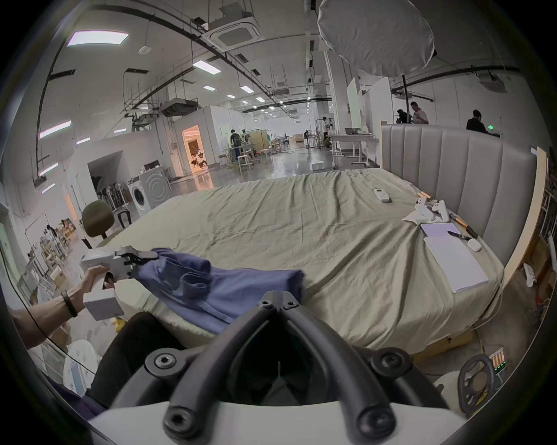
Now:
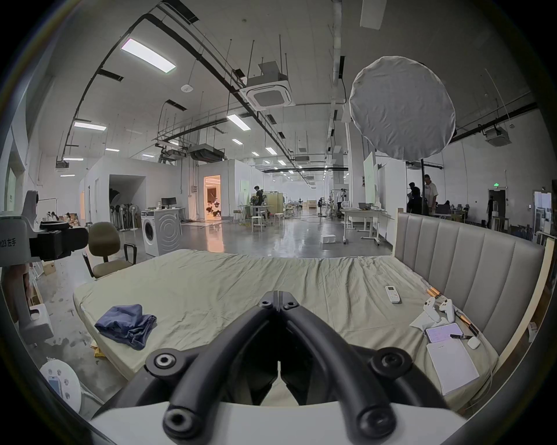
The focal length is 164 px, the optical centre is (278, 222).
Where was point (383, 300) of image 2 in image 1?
[373, 200]
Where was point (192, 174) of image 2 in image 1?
[168, 132]
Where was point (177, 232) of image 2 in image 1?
[167, 188]
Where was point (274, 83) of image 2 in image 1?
[238, 21]
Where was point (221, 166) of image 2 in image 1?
[197, 115]
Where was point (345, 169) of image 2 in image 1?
[329, 98]
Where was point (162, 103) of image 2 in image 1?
[122, 74]
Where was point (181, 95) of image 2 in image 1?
[140, 59]
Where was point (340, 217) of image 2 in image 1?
[329, 147]
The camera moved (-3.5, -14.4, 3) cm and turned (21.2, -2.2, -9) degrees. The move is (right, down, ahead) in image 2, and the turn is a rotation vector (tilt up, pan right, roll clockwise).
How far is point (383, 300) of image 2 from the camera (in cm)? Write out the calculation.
Same point in image 1: (373, 200)
Lens distortion: too large to triangulate
Depth ≈ 58.2 cm
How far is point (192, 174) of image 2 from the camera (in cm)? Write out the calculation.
Same point in image 1: (168, 132)
Lens distortion: too large to triangulate
Depth ≈ 731.5 cm
